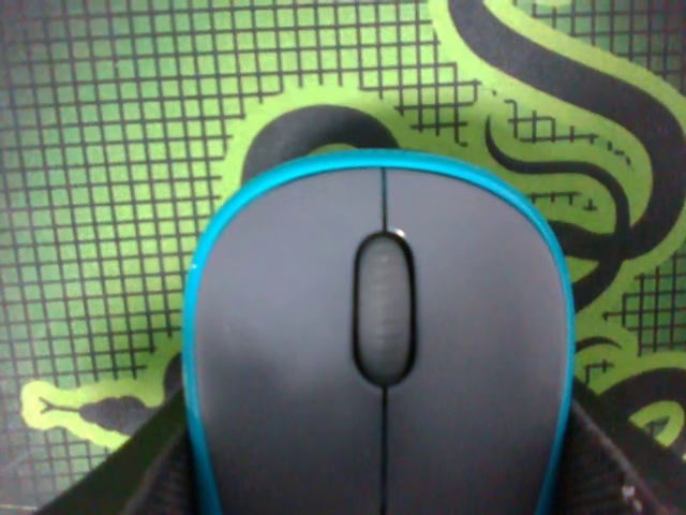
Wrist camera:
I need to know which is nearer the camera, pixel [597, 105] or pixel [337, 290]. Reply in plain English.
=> Looking at pixel [597, 105] and pixel [337, 290], what sits nearer the lens is pixel [337, 290].
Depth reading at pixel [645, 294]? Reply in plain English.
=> Looking through the camera, pixel [645, 294] is about 134 millimeters away.
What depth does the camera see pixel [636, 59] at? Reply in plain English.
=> Pixel [636, 59] has a depth from the camera of 125 millimeters.
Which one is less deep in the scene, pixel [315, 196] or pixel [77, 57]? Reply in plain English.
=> Of pixel [315, 196] and pixel [77, 57], the lower depth value goes to pixel [315, 196].
